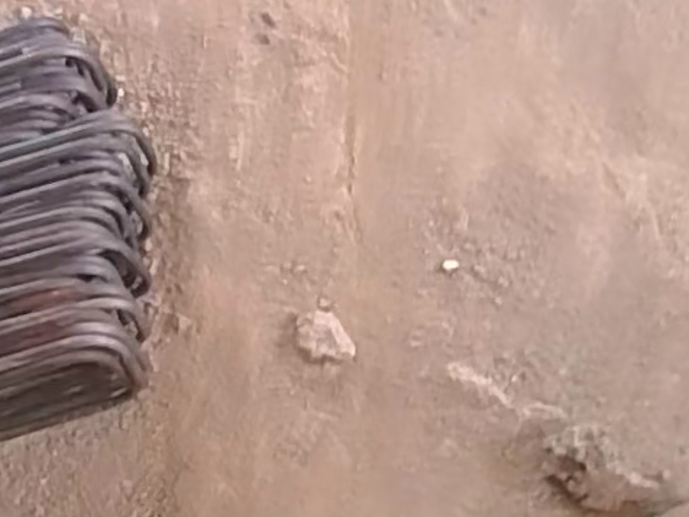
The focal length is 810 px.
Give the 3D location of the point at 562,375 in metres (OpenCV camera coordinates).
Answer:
(0.132, 0.072, 0.491)

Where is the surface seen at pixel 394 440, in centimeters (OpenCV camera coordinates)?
(3.0, 11.0, 47.8)

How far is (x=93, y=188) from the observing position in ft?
1.45

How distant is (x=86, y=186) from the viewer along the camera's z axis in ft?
1.44

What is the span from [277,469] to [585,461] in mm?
177

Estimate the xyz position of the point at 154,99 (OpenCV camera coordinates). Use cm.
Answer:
(-12.3, -10.1, 53.7)

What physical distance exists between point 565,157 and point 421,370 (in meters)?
0.17

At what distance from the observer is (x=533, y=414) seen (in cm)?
48.1

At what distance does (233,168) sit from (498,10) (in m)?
0.21

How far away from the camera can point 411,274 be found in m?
0.51

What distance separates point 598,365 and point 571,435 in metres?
0.06

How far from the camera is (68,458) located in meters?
0.47

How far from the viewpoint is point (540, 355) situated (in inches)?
19.49

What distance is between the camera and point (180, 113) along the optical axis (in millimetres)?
534

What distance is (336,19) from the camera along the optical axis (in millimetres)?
555

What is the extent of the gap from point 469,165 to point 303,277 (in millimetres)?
129

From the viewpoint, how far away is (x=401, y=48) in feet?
1.81

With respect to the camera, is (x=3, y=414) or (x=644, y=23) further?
(x=644, y=23)

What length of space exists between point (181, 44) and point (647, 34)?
306 millimetres
